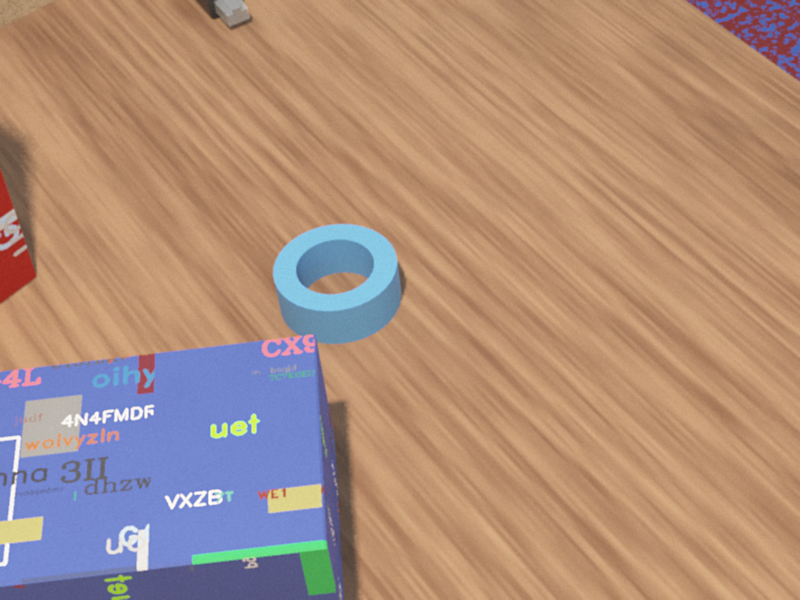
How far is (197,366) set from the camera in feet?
2.06

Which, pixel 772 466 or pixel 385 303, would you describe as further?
pixel 385 303

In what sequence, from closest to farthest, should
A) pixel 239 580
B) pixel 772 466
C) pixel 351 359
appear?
pixel 239 580 → pixel 772 466 → pixel 351 359

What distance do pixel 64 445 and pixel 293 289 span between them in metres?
0.13

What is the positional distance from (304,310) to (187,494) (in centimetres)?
13.3

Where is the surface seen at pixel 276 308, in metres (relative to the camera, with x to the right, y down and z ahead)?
(-0.051, 0.004, 0.727)

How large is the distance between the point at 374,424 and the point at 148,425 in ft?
0.34

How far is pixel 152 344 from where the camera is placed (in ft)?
2.36

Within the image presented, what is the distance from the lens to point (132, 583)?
57.2 cm

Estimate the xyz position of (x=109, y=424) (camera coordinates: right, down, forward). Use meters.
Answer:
(-0.101, 0.043, 0.612)

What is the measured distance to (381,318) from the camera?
2.327ft

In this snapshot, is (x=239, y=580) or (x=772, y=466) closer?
(x=239, y=580)

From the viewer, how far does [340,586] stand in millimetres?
609

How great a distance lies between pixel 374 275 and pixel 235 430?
125 millimetres

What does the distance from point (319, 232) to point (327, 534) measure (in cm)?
18.5

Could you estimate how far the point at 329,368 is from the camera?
0.70m

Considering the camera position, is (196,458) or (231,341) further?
(231,341)

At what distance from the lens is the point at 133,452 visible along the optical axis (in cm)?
60.2

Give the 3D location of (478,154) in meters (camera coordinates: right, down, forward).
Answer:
(0.035, -0.065, 0.784)

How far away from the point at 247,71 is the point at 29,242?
0.466ft

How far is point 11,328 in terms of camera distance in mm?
734

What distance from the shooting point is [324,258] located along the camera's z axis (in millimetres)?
731

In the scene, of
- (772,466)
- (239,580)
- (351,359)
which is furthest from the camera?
(351,359)
